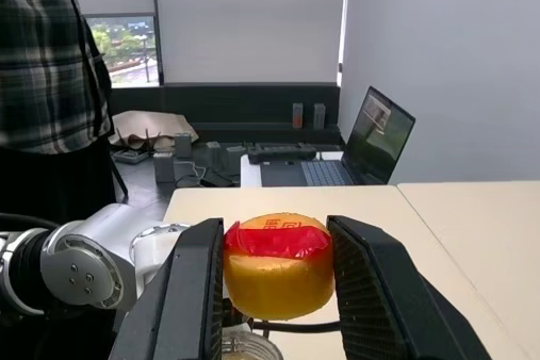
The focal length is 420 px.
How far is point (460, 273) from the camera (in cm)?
47.3
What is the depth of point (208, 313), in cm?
6.5
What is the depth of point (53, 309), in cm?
29.1
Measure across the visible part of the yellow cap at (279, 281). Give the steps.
True size: about 2.6 cm
Edge pixels: (279, 213), (279, 318)
Apparent size = 318 - 213 = 105 px
